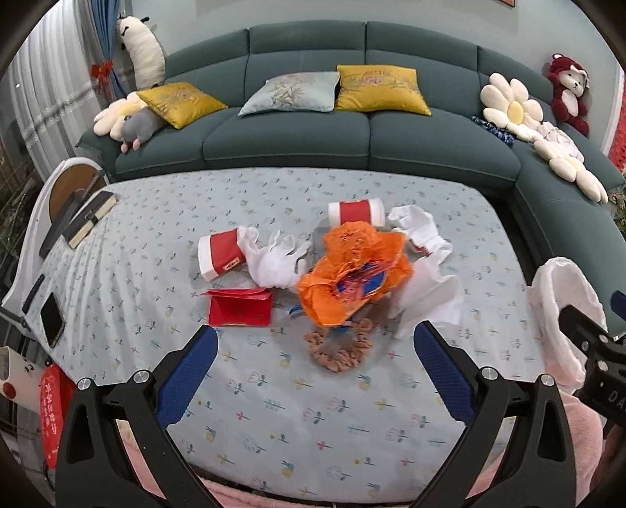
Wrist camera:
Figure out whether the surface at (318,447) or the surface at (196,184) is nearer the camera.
The surface at (318,447).
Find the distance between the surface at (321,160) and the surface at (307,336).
29.6 inches.
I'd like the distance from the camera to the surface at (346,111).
35.2 inches.
